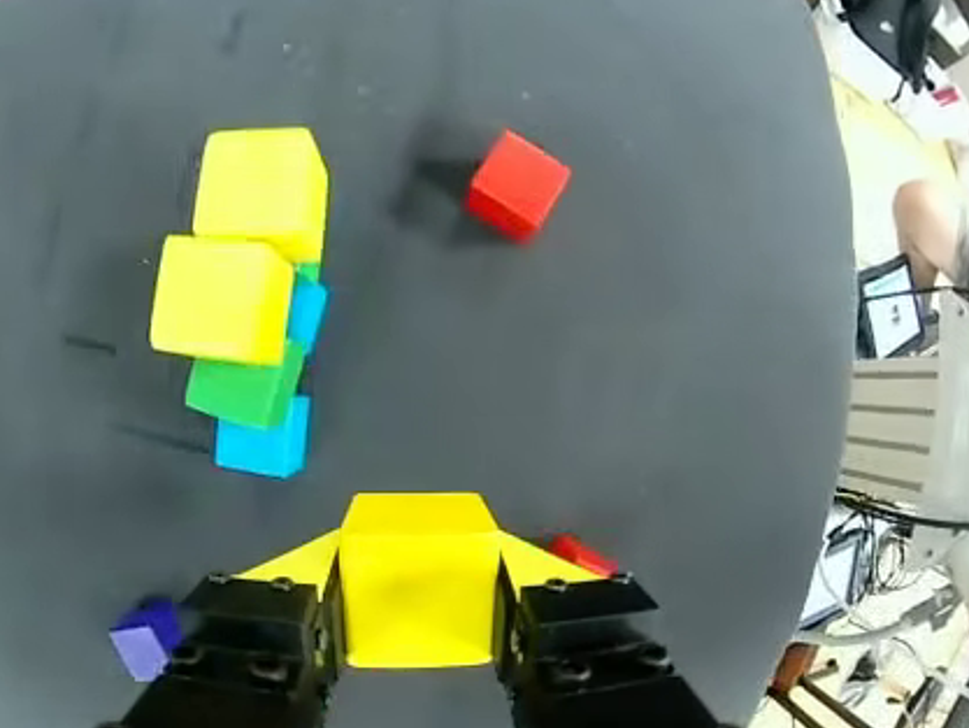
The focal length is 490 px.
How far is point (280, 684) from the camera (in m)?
0.057
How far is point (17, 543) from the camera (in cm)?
20.0
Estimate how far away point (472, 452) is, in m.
0.205
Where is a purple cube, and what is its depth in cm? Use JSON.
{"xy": [145, 638], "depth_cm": 17.1}
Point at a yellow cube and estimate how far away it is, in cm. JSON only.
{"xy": [263, 177], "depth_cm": 11.8}
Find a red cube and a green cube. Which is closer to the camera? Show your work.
Red cube: at (517, 189), depth ~ 17.9 cm
Green cube: at (226, 389), depth ~ 14.5 cm
Depths: 14.5 < 17.9
Answer: green cube
